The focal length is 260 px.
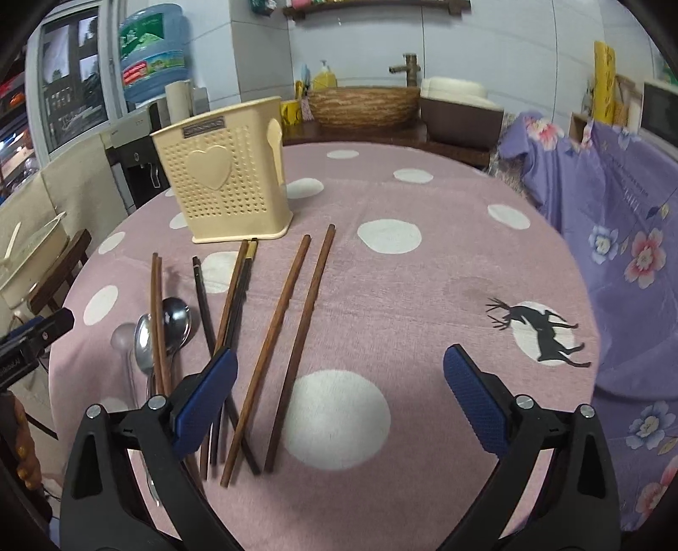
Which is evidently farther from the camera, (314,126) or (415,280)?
(314,126)

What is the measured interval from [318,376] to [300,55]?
1.264m

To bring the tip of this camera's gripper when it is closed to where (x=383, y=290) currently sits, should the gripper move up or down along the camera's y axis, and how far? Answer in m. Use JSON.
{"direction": "up", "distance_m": 0.022}

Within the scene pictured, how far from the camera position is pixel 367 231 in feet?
0.943

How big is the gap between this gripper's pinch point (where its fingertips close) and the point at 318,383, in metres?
0.050

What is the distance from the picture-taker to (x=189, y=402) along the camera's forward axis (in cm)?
6.6

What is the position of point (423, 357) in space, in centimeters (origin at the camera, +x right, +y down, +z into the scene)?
(5.8, 5.8, 16.9)

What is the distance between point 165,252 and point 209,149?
0.161 meters

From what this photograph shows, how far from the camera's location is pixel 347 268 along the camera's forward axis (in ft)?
0.797

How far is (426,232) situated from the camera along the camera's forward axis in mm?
280

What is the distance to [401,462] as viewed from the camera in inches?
4.60

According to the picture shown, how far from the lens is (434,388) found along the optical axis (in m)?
0.151

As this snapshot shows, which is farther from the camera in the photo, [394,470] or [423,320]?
[423,320]

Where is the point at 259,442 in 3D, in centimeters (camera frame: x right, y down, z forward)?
(-4.9, 10.3, 13.0)

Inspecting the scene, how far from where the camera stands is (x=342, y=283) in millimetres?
229

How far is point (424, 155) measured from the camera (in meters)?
0.505

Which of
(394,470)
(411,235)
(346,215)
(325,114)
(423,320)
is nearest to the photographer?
(394,470)

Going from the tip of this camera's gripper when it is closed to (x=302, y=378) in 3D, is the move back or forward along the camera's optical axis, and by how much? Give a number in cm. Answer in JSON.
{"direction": "forward", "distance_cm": 3.5}

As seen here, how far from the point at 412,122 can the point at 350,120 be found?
0.749ft

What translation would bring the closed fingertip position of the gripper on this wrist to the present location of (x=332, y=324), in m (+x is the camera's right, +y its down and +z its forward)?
(-0.007, 0.002, 0.068)

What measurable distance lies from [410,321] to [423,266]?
0.068 m

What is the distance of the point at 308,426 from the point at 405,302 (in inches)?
4.80

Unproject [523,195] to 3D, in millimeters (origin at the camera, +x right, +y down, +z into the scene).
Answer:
(491, -211, 550)

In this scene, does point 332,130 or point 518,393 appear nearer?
point 518,393

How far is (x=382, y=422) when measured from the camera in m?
0.138

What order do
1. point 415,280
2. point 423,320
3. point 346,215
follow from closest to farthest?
point 423,320, point 415,280, point 346,215

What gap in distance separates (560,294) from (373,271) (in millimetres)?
201
